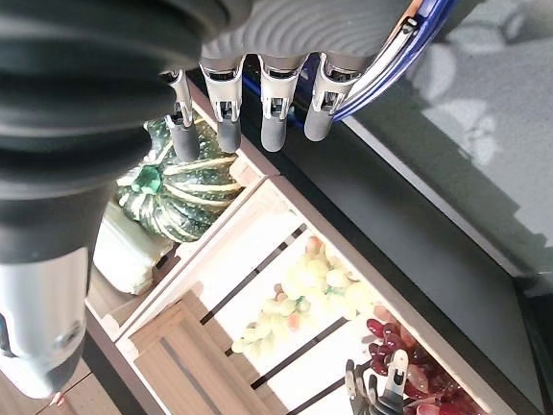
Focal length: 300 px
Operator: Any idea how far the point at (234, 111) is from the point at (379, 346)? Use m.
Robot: Best guess: 0.422 m.
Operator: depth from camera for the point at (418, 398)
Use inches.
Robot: Its depth is about 15.8 in.
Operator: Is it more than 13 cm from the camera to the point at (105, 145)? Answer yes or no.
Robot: No.
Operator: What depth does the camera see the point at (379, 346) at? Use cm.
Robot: The camera is 45.3 cm from the point at (379, 346).
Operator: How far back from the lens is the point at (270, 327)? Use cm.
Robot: I'd estimate 50.3 cm.
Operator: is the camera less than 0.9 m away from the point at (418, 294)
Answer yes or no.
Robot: Yes.
